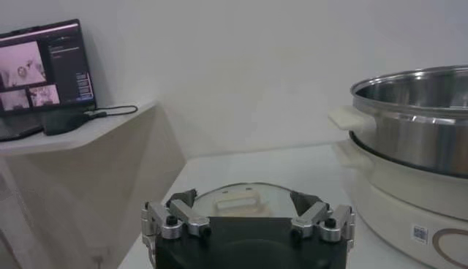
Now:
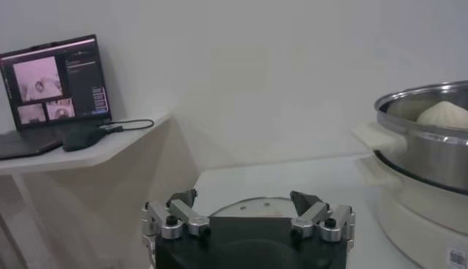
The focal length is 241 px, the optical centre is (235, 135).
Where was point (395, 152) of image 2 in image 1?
[366, 132]
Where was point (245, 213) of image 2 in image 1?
[227, 197]
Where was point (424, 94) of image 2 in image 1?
[399, 81]
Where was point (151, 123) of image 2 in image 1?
[135, 109]
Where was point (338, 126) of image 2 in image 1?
[323, 114]
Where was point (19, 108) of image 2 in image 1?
[1, 94]
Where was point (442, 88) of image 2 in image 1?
[415, 75]
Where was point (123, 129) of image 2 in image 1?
[106, 115]
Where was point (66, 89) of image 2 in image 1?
[49, 75]
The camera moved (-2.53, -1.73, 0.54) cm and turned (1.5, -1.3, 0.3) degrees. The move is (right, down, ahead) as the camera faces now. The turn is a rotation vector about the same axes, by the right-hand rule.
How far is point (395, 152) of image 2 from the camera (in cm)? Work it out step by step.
Match in image 1: (366, 132)
Lens distortion: small
Without the rotation = (366, 132) rotated by (-1.5, 1.3, -0.3) degrees = (373, 138)
Shift in x = 373 − 395 = -22 px
Pixels from centre = 373 − 235 = 138 px
Depth = (focal length × move right − pixels from centre × move ahead) / shift = (241 × (-2.53) − 138 × 0.54) / (-22) = (-609.73 − 74.52) / (-22) = -684.25 / (-22) = 31.1 cm
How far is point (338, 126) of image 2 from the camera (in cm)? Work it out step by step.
Match in image 1: (323, 114)
Lens distortion: small
Without the rotation = (323, 114) rotated by (-1.5, 1.3, -0.3) degrees = (329, 120)
Shift in x = 329 − 338 = -9 px, too small to triangulate
Depth by eye ≈ 67.7 cm
